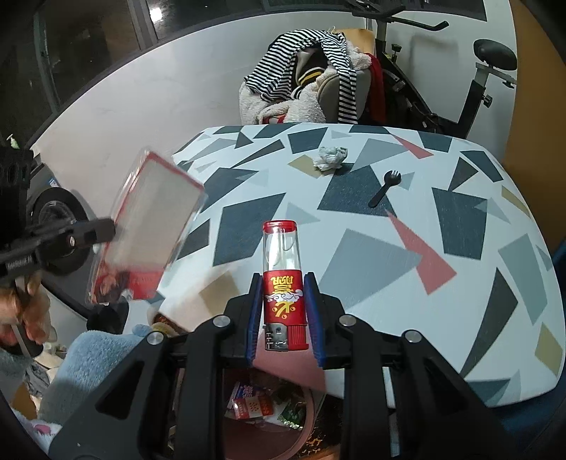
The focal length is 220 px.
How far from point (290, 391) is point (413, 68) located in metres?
1.61

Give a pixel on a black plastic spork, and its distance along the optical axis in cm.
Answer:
(382, 189), 32.2 cm

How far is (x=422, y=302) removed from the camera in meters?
0.19

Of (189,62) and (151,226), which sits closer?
(151,226)

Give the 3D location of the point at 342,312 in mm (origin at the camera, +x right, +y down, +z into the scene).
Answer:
(26, 38, 89)

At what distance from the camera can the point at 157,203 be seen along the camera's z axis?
0.559ft

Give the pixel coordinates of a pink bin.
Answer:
[269,421]

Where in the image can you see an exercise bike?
(470, 105)

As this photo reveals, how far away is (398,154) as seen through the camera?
0.39 meters

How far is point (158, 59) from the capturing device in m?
0.73

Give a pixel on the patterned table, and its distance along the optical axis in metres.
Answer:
(460, 248), 0.217 metres

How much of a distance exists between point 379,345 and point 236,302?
64 mm

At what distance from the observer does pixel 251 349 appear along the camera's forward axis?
7.0 centimetres

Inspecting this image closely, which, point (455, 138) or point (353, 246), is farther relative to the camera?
point (455, 138)

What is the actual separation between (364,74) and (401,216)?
0.72 m

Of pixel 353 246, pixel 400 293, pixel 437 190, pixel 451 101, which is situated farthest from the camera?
pixel 451 101

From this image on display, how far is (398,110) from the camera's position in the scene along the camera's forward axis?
0.89 meters

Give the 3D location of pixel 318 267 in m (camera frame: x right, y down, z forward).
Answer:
(0.042, 0.049, 0.255)

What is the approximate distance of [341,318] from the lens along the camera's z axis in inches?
3.15

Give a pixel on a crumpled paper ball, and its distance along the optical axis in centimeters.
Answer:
[331,157], 35.9 centimeters

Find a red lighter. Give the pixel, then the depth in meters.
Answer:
(281, 283), 0.118 meters

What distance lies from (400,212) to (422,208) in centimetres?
4.0

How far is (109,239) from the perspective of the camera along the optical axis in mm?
133
